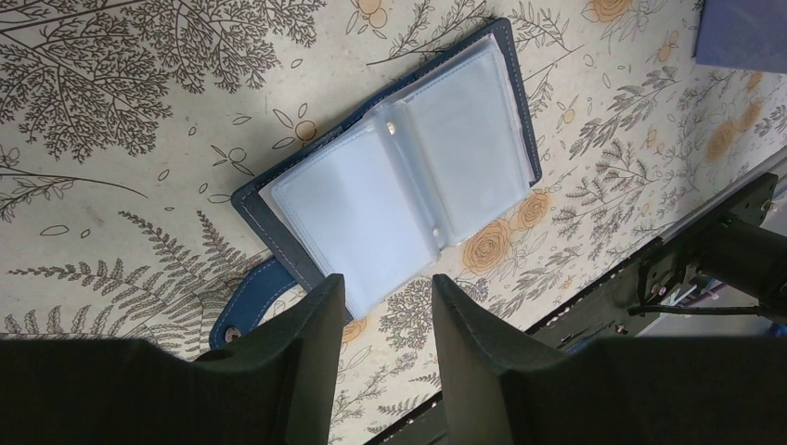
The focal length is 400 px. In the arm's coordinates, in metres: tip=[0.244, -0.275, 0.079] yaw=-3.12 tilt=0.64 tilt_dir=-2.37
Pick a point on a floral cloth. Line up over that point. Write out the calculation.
Floral cloth: pixel (165, 93)
Where the gripper would land: (340, 225)
Error right in the picture: about -0.060 m
Error up in the picture: about 0.061 m
Picture right, in the arm's axes = (cos(yaw), sin(yaw)) = (cos(-3.12), sin(-3.12)) = (-1.000, -0.022)
Picture up, in the arm's axes = (-sin(yaw), cos(yaw)) = (0.022, -1.000)
Move = error right * picture right + error up * picture up = -0.060 * (-1.000, -0.022) + 0.061 * (0.022, -1.000) = (0.061, -0.060) m
New position = tip + move = (0.244, -0.275) + (0.061, -0.060) = (0.305, -0.335) m
Length of the move = sqrt(0.061^2 + (-0.060)^2) = 0.086 m
Already lined up (within 0.02 m)? 0.086 >= 0.02, so no
